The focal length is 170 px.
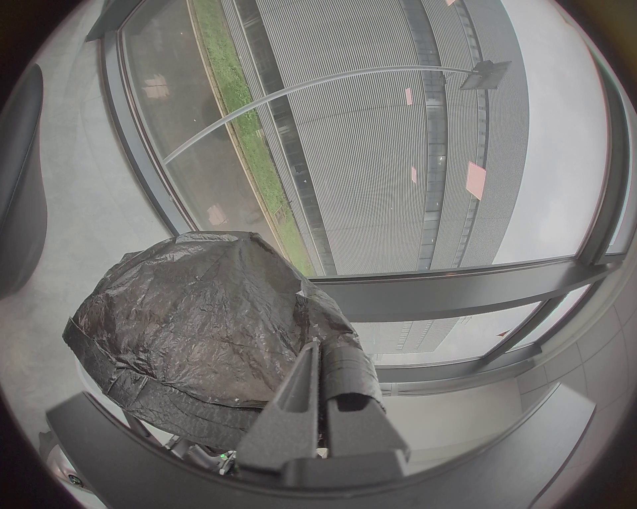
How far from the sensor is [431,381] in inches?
55.63

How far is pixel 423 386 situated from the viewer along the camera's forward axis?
1459 millimetres

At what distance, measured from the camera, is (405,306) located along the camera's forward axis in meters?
0.569

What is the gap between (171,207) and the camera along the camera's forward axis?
535 millimetres

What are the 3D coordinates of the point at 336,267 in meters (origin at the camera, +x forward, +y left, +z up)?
(0.730, -0.076, -0.054)

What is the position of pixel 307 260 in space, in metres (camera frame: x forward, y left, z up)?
(0.748, 0.051, -0.026)

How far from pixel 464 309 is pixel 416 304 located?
192 mm

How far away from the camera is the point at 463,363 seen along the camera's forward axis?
132.8 centimetres

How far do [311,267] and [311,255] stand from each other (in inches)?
1.93

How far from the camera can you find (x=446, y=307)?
0.523 metres

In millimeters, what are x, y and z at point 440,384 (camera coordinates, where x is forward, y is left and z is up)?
(1396, -1373, -1462)

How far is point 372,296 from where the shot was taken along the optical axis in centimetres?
62.6

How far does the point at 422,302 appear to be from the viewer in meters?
0.562

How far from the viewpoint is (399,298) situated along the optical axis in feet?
1.956
